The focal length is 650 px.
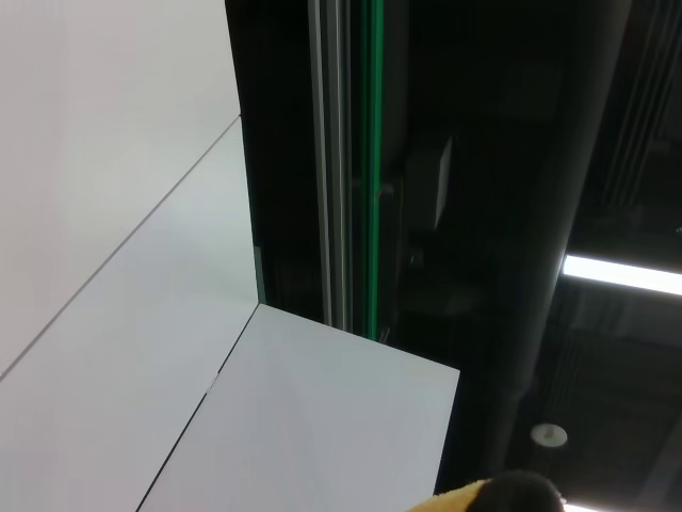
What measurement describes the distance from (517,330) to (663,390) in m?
0.923

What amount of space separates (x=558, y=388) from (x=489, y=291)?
0.930 meters

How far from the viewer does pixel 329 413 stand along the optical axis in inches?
39.24

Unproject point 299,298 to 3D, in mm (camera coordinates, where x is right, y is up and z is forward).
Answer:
(-130, -148, 2482)

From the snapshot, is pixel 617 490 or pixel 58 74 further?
pixel 617 490

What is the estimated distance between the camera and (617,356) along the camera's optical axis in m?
2.974

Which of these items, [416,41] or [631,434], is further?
[631,434]

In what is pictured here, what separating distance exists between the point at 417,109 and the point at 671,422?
2090 mm

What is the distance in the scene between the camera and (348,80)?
80.72 inches

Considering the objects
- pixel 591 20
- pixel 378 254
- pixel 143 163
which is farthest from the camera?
pixel 378 254

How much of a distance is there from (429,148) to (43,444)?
1811mm

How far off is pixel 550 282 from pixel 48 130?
2.261 m

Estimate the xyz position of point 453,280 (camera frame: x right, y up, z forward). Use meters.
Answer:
(0.482, -0.083, 2.622)

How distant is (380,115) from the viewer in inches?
84.23

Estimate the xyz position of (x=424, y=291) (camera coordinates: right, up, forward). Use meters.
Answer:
(0.371, -0.132, 2.656)

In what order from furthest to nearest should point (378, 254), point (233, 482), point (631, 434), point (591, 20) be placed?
point (631, 434) > point (378, 254) > point (591, 20) > point (233, 482)

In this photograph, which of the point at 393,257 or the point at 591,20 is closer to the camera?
the point at 591,20

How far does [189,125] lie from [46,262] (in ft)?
0.838

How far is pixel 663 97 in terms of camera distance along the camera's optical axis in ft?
6.916

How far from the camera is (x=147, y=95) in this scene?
659mm

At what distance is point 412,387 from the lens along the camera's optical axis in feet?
3.439

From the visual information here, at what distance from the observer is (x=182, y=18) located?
68.8 centimetres

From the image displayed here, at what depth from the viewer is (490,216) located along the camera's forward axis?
2392 millimetres
